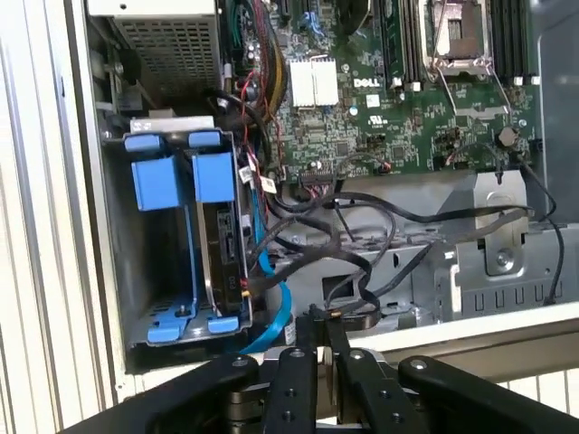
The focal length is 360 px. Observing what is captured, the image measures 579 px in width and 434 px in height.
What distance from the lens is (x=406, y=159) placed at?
366 mm

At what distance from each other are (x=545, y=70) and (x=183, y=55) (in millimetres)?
377

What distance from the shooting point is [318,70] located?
1.108 ft

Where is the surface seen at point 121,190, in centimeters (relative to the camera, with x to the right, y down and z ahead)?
(-9.7, -1.8, 20.6)

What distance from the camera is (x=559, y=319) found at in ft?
0.742

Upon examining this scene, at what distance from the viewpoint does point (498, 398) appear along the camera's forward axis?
0.084 meters

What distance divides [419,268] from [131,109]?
22.3 centimetres

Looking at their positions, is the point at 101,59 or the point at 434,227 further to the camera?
the point at 434,227

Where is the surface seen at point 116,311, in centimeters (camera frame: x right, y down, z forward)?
(-8.8, 4.6, 18.2)

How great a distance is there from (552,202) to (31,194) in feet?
1.593

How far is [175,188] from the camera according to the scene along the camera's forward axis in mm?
196

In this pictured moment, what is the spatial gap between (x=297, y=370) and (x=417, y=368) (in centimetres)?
3.4

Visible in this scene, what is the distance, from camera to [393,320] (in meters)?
0.250

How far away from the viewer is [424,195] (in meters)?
0.382

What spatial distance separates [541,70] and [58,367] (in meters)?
0.568

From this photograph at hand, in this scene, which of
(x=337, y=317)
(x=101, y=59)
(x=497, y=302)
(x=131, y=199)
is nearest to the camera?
(x=337, y=317)

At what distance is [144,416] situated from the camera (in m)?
0.080

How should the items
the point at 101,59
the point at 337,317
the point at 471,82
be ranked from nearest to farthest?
the point at 337,317, the point at 101,59, the point at 471,82

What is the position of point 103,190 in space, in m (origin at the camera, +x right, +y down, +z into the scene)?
(-0.094, -0.016, 0.181)

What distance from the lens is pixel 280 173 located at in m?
0.336

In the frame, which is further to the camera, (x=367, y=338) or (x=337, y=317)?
(x=367, y=338)

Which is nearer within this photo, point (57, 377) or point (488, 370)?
point (488, 370)

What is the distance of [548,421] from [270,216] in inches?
11.29
